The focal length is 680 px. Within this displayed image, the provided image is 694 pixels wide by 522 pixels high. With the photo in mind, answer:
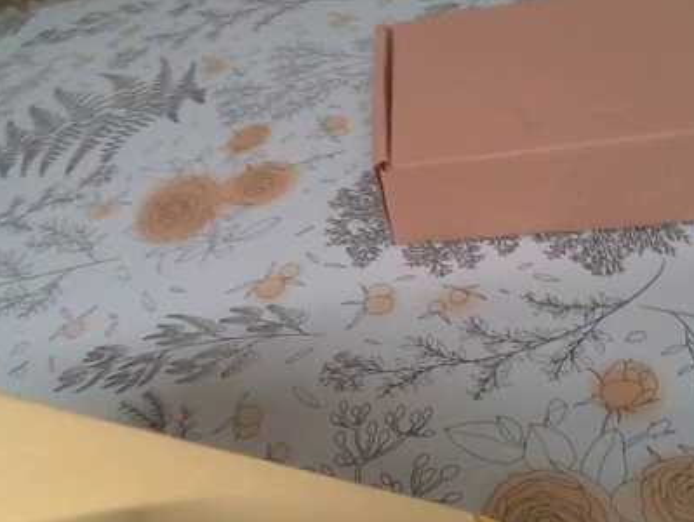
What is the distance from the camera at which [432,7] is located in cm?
40.4

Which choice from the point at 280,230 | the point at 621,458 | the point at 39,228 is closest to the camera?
the point at 621,458

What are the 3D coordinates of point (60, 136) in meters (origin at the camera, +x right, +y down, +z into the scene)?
(-0.170, -0.073, 0.396)

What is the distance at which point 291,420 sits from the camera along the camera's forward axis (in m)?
0.240

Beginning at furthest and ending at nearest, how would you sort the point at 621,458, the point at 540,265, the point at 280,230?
1. the point at 280,230
2. the point at 540,265
3. the point at 621,458

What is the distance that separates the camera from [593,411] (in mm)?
221

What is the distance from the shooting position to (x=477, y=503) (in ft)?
0.681

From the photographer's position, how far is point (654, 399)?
0.721 ft

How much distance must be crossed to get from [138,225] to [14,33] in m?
0.280

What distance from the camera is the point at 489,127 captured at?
0.850 feet

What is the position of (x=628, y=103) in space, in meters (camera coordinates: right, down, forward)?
(0.100, -0.056, 0.252)

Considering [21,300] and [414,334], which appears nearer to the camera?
[414,334]

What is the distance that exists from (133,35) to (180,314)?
0.852 ft

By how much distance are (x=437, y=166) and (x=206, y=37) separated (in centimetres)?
24.7

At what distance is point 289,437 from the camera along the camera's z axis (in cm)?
23.5

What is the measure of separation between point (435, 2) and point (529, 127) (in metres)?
0.184

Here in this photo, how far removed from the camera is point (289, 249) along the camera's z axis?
29.6cm

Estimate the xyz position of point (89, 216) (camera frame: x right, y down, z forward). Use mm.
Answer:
(-132, -22, 341)

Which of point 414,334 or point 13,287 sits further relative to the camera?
point 13,287

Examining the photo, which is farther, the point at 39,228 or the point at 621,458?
the point at 39,228

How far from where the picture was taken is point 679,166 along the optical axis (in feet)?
0.809

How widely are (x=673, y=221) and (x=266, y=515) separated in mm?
223

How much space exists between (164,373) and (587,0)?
23.6 centimetres
